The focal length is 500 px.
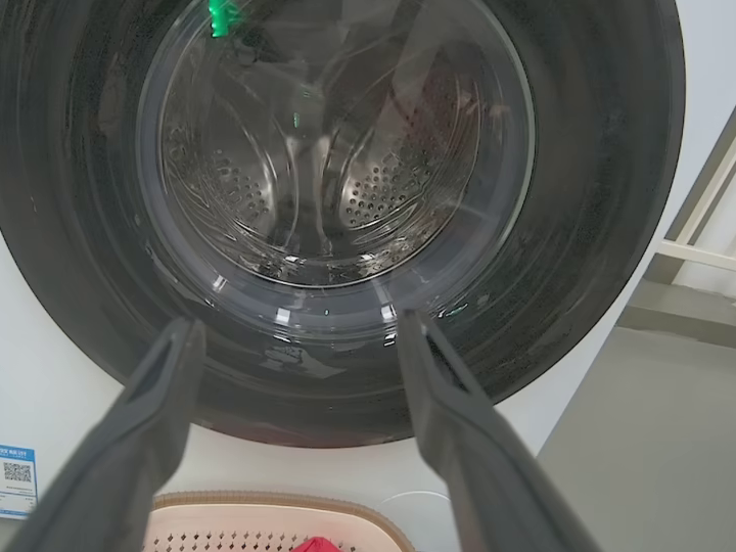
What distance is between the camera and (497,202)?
0.40m

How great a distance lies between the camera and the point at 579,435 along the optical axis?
910 millimetres

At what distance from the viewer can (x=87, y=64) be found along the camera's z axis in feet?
0.91

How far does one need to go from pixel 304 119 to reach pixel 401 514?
0.42 metres

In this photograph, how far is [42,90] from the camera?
0.27 metres

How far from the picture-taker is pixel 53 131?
0.929ft

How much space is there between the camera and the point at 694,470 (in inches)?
36.14

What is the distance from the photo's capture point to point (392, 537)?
0.48 meters

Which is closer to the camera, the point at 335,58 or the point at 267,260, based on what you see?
the point at 335,58

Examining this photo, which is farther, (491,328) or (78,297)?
(491,328)

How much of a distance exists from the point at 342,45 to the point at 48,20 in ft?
0.60

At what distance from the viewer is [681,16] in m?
0.35

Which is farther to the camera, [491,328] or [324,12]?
[491,328]

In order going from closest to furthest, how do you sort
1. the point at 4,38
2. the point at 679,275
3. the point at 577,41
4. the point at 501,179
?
the point at 4,38 → the point at 577,41 → the point at 501,179 → the point at 679,275

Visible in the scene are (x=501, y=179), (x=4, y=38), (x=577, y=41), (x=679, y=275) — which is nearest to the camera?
(x=4, y=38)

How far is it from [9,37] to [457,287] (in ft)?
1.18

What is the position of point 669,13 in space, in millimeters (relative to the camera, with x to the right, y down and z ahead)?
(183, -159, 308)

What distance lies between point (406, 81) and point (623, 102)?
0.14 m

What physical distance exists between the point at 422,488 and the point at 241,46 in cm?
45.4

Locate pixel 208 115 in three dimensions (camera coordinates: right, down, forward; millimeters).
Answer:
(-116, -116, 347)

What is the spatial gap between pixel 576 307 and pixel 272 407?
0.820 feet

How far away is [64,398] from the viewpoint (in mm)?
419

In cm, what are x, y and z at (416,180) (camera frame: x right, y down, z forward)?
(3.9, -7.6, 40.5)
